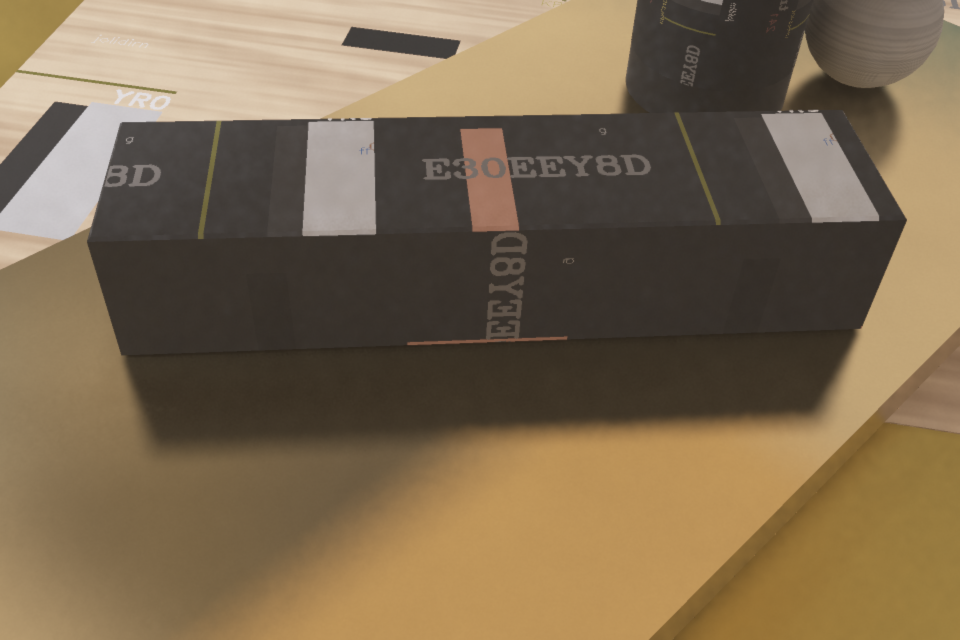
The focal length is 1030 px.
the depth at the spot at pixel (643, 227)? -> About 9.3 in.
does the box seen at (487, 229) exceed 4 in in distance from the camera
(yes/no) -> Yes.
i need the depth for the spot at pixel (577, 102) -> About 13.3 in.
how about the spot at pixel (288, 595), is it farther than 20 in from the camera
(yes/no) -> No.
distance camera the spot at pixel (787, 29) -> About 12.2 in.
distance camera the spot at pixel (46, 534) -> About 8.5 in.
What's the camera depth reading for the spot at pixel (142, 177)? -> About 9.5 in.
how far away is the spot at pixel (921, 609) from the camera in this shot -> About 9.0 in.
